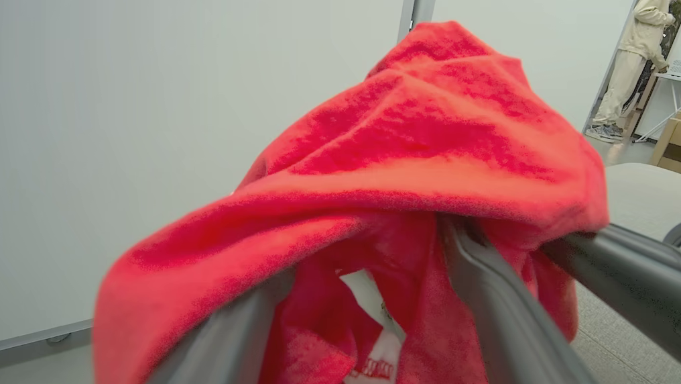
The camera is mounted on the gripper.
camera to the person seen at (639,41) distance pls 268.2 centimeters
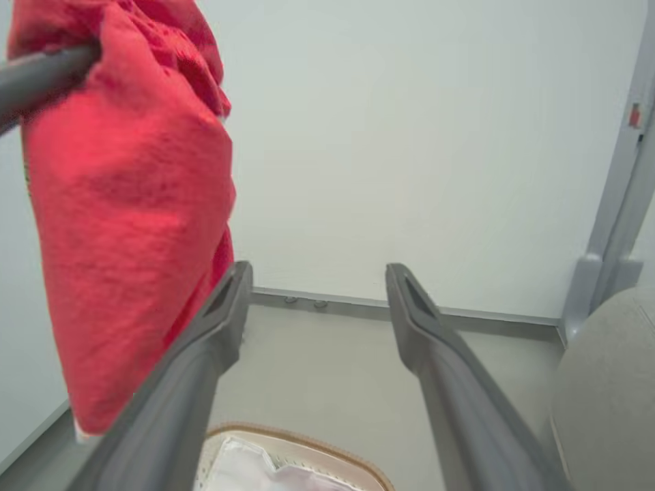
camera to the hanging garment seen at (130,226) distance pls 12.4 centimeters
